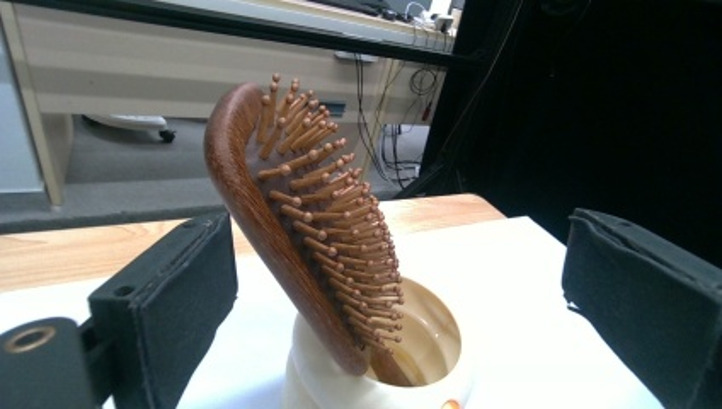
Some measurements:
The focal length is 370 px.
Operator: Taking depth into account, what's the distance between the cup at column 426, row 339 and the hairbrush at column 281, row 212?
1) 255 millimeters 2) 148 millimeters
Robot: 2
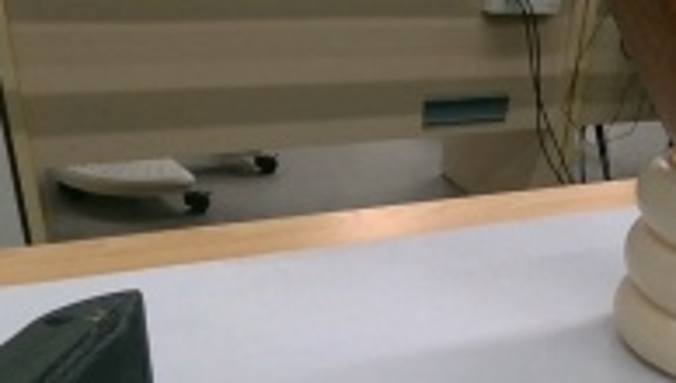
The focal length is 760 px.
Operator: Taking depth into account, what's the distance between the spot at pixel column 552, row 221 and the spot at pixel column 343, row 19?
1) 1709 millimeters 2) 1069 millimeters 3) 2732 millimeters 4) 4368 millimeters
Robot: 2
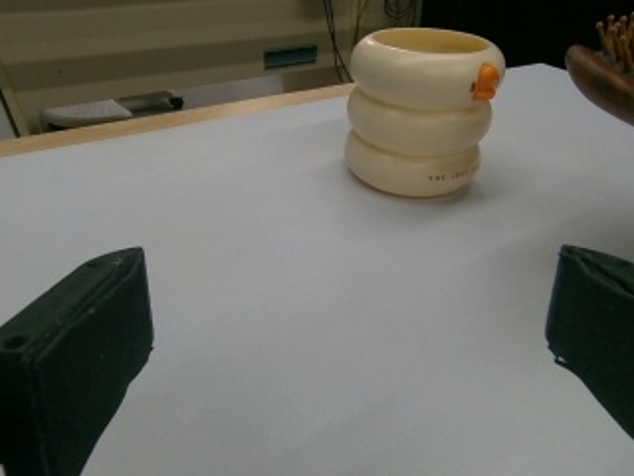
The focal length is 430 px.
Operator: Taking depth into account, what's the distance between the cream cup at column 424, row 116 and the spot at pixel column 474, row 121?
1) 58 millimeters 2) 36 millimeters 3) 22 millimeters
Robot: 2
